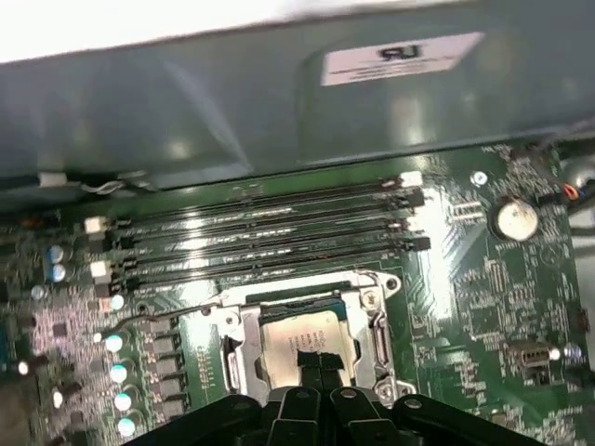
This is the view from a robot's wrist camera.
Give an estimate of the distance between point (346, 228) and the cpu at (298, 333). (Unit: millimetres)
~57 mm
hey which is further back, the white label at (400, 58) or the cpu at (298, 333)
The cpu
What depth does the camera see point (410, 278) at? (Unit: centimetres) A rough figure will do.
~19 cm
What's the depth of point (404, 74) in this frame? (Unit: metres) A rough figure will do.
~0.09 m
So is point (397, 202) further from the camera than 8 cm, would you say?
Yes
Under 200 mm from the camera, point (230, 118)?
Yes
